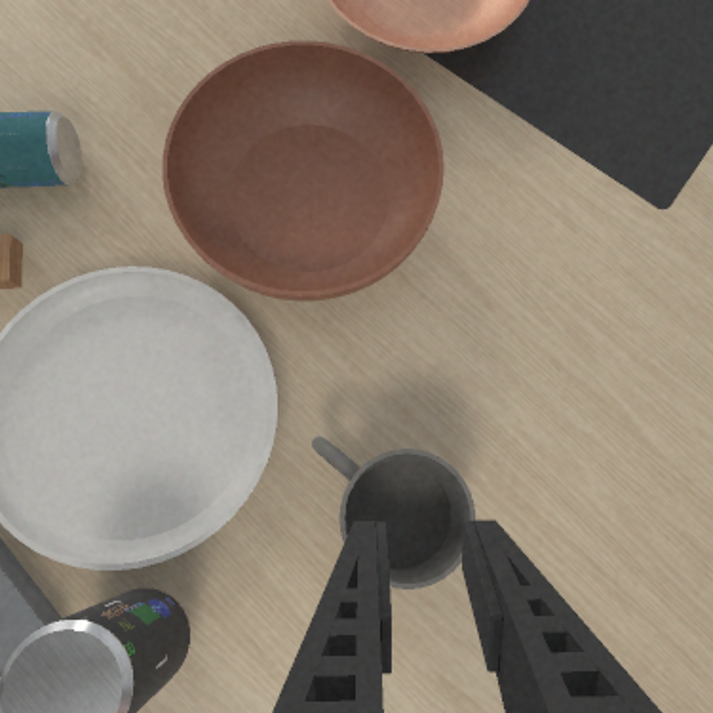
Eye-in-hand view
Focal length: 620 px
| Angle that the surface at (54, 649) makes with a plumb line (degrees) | 90 |
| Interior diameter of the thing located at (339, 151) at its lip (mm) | 192 |
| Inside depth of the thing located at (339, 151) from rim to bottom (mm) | 51 |
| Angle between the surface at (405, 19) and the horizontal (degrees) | 1 |
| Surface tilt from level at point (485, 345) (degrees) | 0 |
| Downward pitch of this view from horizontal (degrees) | 77 |
